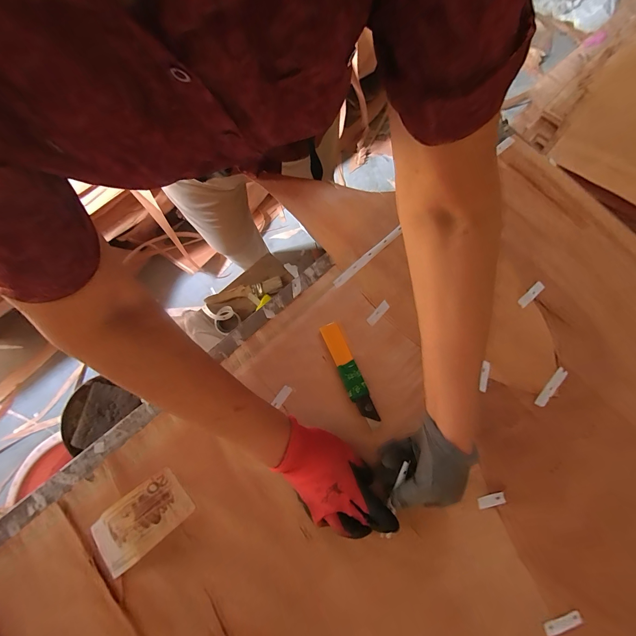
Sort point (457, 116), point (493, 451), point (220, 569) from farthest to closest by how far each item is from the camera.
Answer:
point (493, 451) > point (220, 569) > point (457, 116)

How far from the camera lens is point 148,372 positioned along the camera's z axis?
0.301 meters

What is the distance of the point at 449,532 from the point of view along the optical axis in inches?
16.02

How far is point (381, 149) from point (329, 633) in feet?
5.089

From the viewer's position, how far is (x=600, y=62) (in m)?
1.091

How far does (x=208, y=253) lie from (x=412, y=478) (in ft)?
3.883

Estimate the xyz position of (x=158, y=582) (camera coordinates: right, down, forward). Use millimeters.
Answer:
(-199, 330, 383)

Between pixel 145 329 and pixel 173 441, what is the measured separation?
0.670 ft

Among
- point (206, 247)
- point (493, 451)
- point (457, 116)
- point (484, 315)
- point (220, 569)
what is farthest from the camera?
point (206, 247)

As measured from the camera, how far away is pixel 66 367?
1.218 m

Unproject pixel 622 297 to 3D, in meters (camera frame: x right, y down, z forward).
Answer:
(0.463, -0.031, 0.467)

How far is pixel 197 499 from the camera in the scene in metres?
0.411

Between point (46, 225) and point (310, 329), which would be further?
point (310, 329)

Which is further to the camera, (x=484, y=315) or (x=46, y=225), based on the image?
(x=484, y=315)

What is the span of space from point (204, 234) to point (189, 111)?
1.806 feet

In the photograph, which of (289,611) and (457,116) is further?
(289,611)

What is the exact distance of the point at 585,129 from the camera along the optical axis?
4.566ft

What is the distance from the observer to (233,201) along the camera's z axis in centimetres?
71.2

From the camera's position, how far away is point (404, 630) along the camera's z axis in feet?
1.244

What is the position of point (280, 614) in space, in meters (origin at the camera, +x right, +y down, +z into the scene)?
(-0.046, 0.364, 0.378)

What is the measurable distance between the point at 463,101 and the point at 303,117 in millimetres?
132

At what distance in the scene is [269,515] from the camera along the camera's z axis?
0.411 meters

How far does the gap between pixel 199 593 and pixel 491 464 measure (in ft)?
1.356
